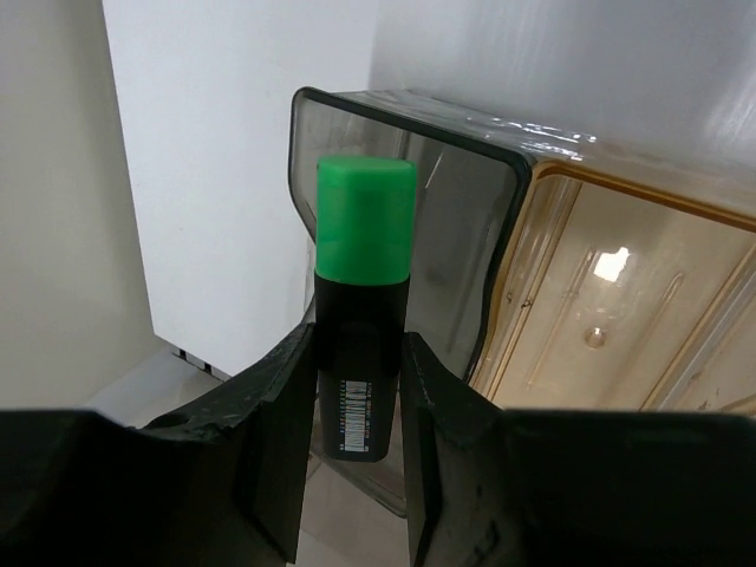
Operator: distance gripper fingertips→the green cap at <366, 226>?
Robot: The gap is 48 mm.
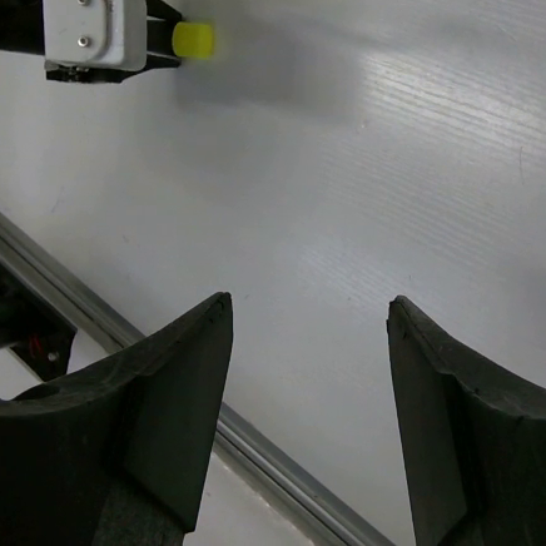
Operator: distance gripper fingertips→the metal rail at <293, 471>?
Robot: The gap is 319 mm.
